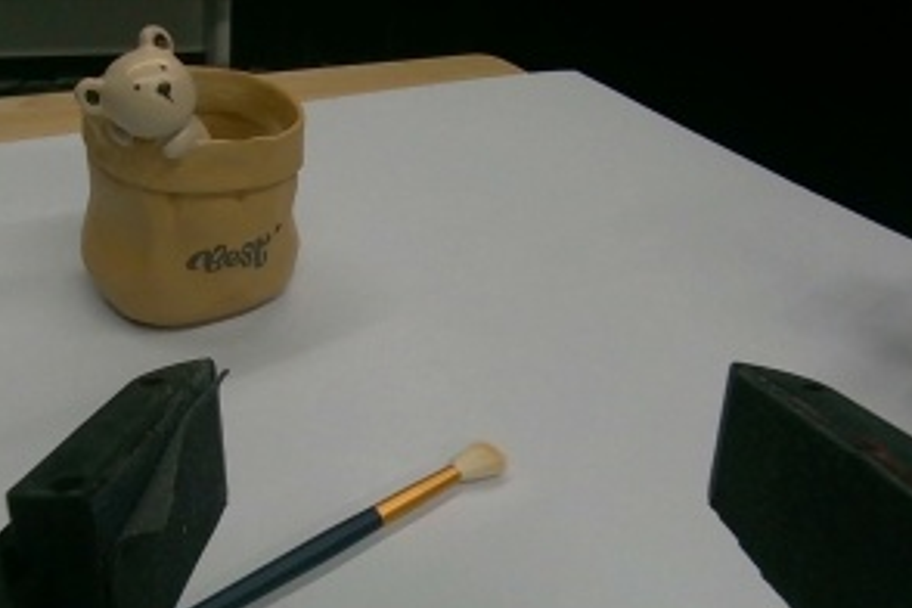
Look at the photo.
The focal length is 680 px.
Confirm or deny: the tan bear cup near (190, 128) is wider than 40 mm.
Yes.

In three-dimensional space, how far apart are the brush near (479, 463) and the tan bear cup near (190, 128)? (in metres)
0.149 m.

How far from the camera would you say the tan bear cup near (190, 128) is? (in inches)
8.6 in.

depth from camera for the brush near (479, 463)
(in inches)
9.3 in.

